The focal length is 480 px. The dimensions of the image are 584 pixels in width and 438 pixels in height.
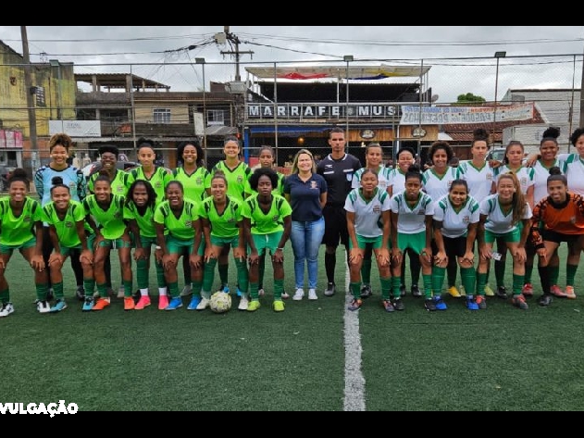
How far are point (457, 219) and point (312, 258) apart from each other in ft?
5.42

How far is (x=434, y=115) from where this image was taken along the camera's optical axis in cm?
1552

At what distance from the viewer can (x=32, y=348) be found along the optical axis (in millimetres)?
4177

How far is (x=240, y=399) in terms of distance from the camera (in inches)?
124

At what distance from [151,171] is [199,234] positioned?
111 centimetres

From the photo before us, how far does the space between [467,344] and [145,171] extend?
3.94m

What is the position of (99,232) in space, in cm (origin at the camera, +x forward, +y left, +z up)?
(535, 204, -15)

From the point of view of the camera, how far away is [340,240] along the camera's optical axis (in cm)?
601

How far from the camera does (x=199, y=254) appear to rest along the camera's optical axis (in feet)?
17.5

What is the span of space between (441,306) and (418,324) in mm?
560

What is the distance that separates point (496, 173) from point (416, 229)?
1278mm

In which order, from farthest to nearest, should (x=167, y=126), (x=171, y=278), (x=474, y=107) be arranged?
(x=167, y=126), (x=474, y=107), (x=171, y=278)

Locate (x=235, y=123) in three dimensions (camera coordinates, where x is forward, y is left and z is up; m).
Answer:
(27.34, 3.10, 5.31)

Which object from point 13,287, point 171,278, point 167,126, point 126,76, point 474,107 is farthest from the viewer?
point 126,76

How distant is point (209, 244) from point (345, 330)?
175 cm

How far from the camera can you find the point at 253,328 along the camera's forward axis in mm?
4491

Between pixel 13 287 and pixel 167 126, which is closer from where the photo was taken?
pixel 13 287

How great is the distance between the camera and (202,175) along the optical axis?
570 centimetres

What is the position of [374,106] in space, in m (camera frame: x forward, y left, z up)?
(22.43, -3.87, 5.28)

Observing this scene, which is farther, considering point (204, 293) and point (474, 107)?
point (474, 107)

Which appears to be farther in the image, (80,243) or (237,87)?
(237,87)

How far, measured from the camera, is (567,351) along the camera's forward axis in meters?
3.64

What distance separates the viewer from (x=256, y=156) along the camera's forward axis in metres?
19.6
